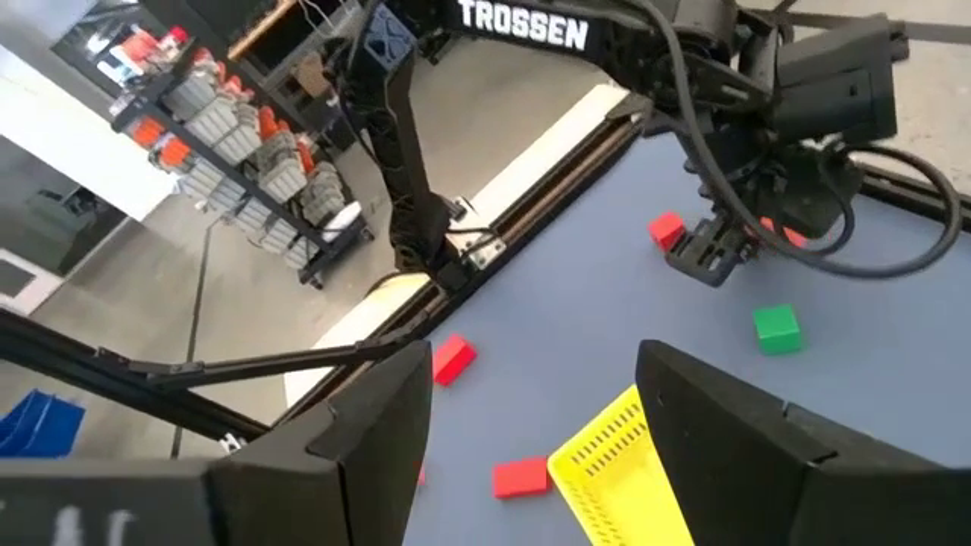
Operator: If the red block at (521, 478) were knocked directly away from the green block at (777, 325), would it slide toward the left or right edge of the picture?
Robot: left
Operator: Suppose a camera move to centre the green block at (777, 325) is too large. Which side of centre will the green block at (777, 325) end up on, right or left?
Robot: left
